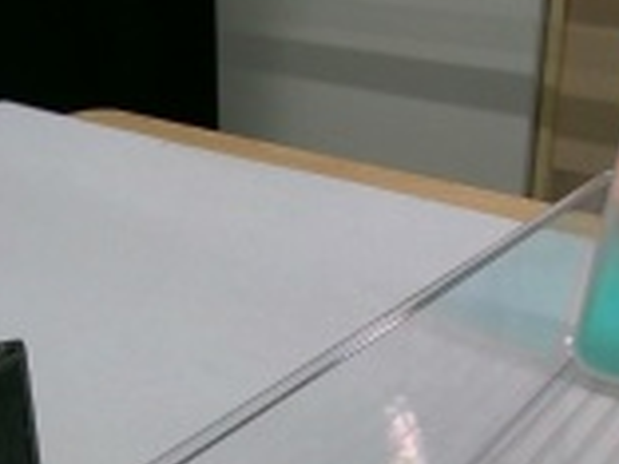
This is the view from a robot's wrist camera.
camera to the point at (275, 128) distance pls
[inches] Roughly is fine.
Roughly 76 in from the viewpoint.
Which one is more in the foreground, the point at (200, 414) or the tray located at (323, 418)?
The tray located at (323, 418) is closest.
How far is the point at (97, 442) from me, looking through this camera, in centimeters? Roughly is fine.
Close to 28 cm.
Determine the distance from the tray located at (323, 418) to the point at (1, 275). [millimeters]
I get 266 mm.
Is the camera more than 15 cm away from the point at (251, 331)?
Yes.
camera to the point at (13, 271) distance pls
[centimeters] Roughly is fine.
41 cm, roughly.
